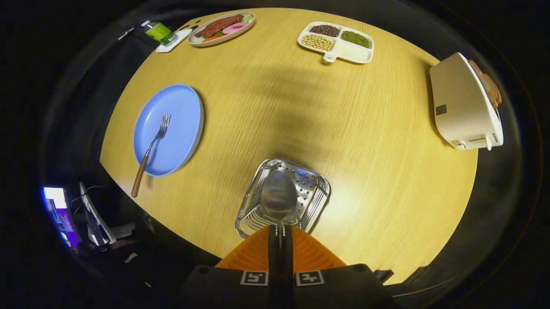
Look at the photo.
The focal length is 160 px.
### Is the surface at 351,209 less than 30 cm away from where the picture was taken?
yes

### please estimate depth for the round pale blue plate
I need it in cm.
Depth: 29.0 cm.

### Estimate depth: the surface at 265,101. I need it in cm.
Its depth is about 27.3 cm.

